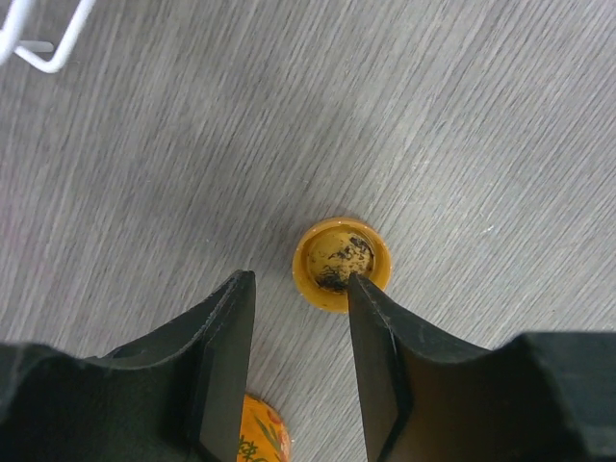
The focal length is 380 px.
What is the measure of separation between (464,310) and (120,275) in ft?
0.517

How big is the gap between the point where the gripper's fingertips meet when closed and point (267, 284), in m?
0.027

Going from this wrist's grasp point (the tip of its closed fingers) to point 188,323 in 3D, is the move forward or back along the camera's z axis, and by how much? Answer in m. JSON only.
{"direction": "back", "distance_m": 0.057}

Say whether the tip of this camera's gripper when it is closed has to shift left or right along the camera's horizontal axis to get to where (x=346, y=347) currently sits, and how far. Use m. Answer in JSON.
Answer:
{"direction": "right", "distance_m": 0.021}

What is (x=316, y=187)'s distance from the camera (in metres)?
0.156

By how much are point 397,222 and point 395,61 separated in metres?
0.063

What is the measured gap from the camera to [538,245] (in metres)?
0.162

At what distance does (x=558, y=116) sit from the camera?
146 millimetres

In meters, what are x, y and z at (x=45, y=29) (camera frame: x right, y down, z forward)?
(-0.098, -0.076, 0.139)

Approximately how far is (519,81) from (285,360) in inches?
6.13

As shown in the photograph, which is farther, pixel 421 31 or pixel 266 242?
pixel 266 242

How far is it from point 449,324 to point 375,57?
0.396 ft

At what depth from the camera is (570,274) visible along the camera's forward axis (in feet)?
0.544

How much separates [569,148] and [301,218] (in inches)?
4.37

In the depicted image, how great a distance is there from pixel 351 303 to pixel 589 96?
0.121 m

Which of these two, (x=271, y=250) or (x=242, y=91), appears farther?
(x=271, y=250)

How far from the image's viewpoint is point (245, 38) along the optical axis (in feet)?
0.458

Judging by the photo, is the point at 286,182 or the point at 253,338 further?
the point at 253,338

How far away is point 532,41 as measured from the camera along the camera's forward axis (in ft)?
0.452

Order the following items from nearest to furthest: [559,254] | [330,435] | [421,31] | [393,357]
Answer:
[393,357]
[421,31]
[559,254]
[330,435]

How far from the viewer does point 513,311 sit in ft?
0.564

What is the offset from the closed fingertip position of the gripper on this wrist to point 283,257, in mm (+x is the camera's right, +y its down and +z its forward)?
(-8, -8, 17)

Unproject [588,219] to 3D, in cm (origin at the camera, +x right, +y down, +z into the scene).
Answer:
(11.8, -0.6, 15.8)

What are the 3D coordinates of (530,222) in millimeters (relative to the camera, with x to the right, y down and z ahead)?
(94, -4, 159)

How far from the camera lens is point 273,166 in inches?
6.06

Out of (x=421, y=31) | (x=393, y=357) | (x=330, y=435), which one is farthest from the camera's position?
(x=330, y=435)

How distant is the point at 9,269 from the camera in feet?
0.562
